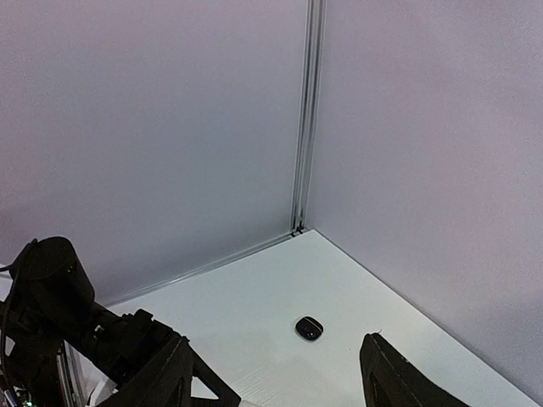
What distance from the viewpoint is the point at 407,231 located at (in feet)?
1.914

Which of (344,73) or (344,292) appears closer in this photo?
(344,73)

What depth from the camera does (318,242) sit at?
80.7 centimetres

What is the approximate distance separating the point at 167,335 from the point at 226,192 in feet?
1.696

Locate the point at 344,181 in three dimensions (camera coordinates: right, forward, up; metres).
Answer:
(0.180, 0.706, 0.054)

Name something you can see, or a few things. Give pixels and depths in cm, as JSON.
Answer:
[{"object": "black case", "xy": [309, 328], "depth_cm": 54.1}]

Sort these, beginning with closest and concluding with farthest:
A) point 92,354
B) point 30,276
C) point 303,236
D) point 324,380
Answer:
point 30,276
point 92,354
point 324,380
point 303,236

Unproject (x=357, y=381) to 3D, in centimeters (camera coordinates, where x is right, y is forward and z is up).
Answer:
(15.7, 44.9, -33.1)

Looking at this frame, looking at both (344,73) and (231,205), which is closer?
(344,73)

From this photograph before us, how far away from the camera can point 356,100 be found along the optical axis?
1.973ft

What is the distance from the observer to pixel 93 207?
51.7 centimetres

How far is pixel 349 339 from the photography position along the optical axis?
0.533 metres

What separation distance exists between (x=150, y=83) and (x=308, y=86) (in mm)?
386

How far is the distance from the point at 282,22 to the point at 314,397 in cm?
76.8

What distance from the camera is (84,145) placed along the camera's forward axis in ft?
1.493

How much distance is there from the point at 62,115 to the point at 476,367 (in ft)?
3.133

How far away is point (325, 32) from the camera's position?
23.82 inches

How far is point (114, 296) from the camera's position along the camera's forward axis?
622 millimetres
